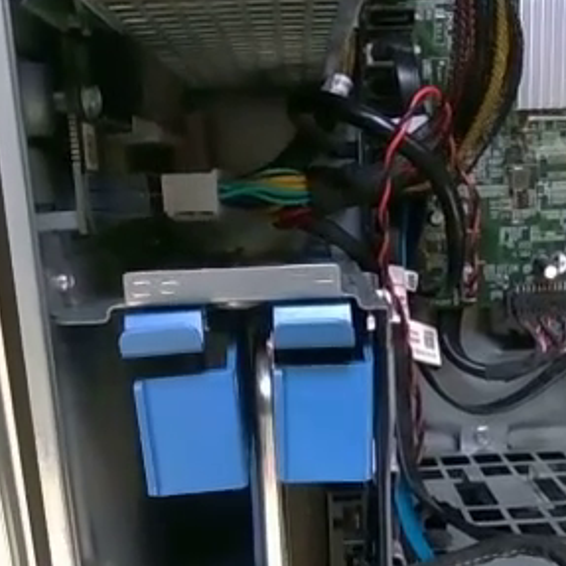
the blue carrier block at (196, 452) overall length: 40 millimeters
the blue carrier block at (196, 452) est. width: 22 millimeters
